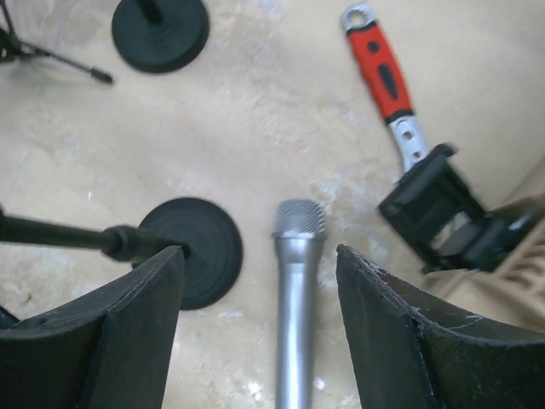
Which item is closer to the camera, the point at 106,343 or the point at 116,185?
the point at 106,343

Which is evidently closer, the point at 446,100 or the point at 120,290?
the point at 120,290

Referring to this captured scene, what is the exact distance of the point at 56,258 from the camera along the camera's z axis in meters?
0.37

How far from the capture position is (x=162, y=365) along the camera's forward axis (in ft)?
0.39

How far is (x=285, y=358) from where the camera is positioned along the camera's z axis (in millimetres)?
314

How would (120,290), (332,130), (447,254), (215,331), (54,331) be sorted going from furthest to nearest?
(332,130) > (215,331) > (447,254) > (120,290) > (54,331)

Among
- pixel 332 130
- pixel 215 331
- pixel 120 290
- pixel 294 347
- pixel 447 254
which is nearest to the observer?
pixel 120 290

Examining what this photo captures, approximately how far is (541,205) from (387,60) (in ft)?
0.78

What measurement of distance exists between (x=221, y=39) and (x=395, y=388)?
39.6 centimetres

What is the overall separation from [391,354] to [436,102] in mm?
342

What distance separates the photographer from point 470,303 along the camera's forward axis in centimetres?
16.2

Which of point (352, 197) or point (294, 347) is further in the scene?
point (352, 197)

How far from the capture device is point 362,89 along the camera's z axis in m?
0.38

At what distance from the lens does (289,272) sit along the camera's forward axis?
12.61 inches

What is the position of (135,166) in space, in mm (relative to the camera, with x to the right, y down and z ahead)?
(-144, -40, 384)

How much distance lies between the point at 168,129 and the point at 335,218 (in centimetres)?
19.6

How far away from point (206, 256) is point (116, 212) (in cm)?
11.1

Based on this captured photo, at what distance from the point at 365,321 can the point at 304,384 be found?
0.24 m

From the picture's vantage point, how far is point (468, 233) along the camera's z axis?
214mm

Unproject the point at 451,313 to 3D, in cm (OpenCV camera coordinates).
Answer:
(4.0, 2.4, 8.2)

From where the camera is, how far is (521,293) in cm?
14.6

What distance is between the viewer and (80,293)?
0.36 metres

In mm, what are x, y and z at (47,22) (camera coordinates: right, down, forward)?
(-266, -214, 427)
